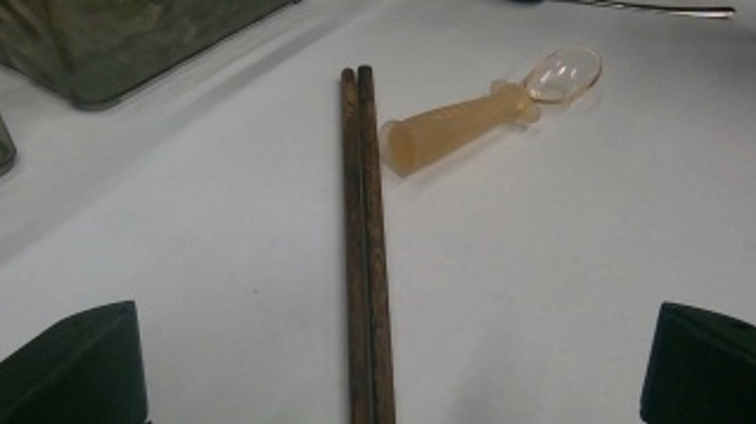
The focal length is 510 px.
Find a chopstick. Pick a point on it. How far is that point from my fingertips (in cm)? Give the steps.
Where the fingertips would meet: at (393, 313), depth ~ 11.2 cm
Chopstick: at (373, 382), depth ~ 14.0 cm
Forward = object depth - fingertip depth = 14.0 - 11.2 = 2.8 cm
Right of the fingertips ~ -0.3 cm
Down from the fingertips ~ 2.0 cm
Distance = sqrt(forward**2 + right**2 + down**2) = sqrt(2.8**2 + (-0.3)**2 + 2.0**2) = 3.5 cm
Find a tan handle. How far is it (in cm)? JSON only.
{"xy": [425, 136], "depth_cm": 19.0}
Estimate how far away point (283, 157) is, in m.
0.20
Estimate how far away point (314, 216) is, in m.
0.18
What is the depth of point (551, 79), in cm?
24.7
